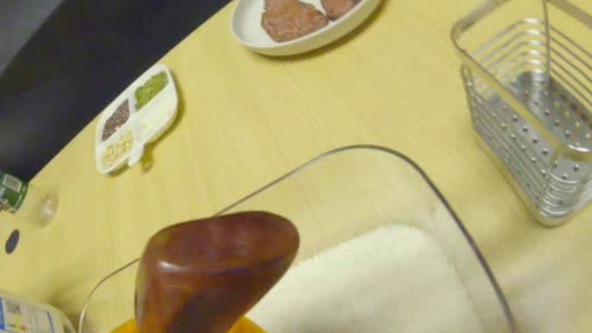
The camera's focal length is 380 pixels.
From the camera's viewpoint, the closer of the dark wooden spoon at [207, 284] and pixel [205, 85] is the dark wooden spoon at [207, 284].
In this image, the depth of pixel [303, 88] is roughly 0.35 m.
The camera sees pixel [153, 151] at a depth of 0.42 m.
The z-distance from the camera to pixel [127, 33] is 0.57 m.
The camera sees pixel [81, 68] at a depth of 0.57 m.
